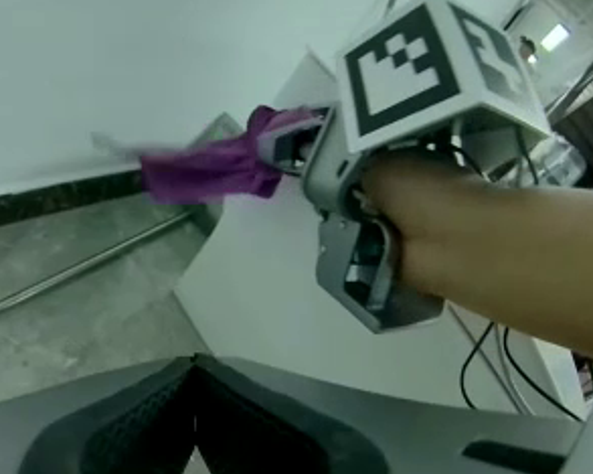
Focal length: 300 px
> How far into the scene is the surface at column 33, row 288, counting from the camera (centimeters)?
38.7
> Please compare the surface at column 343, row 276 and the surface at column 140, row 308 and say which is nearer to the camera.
surface at column 343, row 276
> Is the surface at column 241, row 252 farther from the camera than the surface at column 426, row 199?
Yes
